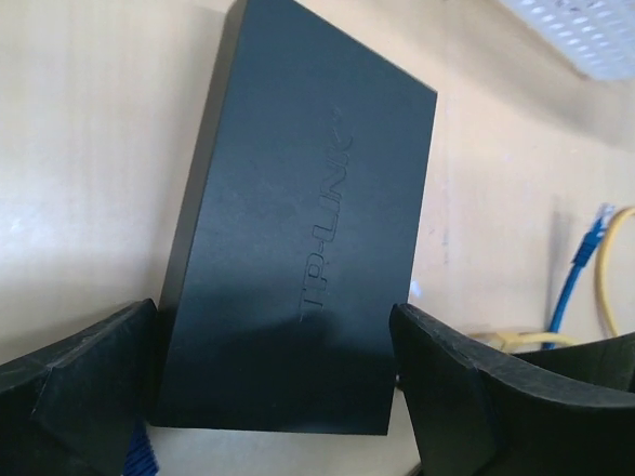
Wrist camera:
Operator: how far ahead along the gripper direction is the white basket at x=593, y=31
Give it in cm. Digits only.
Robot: 18.7
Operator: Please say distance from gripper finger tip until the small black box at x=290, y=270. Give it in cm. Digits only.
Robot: 1.6
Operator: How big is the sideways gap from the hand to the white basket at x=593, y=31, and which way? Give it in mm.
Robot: 189 to the right
